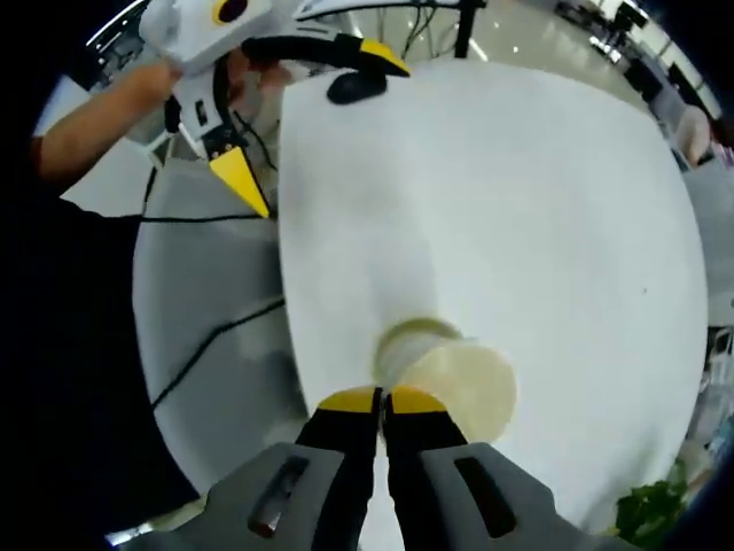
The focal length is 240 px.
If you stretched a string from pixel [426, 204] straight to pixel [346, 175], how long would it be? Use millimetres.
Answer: Around 111 millimetres.
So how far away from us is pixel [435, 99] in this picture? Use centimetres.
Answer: Around 30.2 centimetres.
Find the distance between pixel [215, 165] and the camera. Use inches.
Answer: Around 4.2 inches.
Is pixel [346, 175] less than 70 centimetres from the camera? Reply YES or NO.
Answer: YES.
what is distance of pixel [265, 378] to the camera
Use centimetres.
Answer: Around 27.5 centimetres.
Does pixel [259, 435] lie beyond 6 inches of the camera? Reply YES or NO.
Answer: YES.
